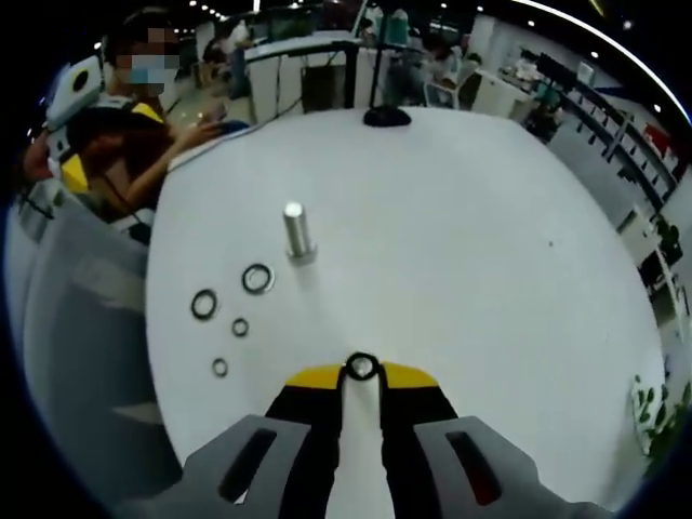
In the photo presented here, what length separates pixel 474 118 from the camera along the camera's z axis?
54.8 centimetres

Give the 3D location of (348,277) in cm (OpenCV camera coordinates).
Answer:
(-0.5, 1.3, 23.2)

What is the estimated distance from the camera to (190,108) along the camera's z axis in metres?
2.271

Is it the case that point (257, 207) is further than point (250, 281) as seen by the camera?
Yes

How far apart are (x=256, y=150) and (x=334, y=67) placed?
74.48 inches

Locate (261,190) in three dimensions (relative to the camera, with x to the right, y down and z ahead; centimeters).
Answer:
(-12.9, -10.3, 29.2)

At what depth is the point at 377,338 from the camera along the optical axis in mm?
202

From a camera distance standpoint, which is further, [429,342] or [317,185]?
[317,185]

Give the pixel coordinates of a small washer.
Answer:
(363, 368)

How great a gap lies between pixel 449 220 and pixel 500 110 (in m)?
3.005

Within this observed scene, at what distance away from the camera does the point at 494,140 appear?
477 millimetres

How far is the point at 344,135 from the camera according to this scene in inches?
15.10

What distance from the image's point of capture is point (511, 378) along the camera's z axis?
0.181 m

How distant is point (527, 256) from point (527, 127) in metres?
3.596

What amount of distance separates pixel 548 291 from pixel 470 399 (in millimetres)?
203

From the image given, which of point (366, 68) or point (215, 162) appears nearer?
point (215, 162)

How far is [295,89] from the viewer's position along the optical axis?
145.1cm

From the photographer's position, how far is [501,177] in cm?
36.9
